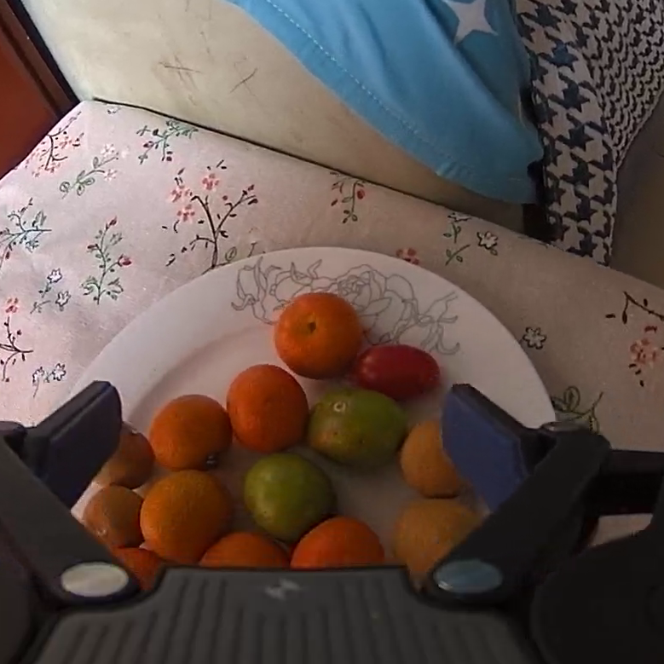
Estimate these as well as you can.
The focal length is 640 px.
how wide would u say the orange at x=320, y=334 is
Answer in cm.

3.2 centimeters.

What is the depth value of the white plate in cm?

26.8 centimeters.

need distance the floral cloth at x=125, y=204 to the orange at x=320, y=334
Answer in cm.

16.8 centimeters.

Of the orange at x=320, y=334 and the floral cloth, which lies nearer to the camera?

The orange.

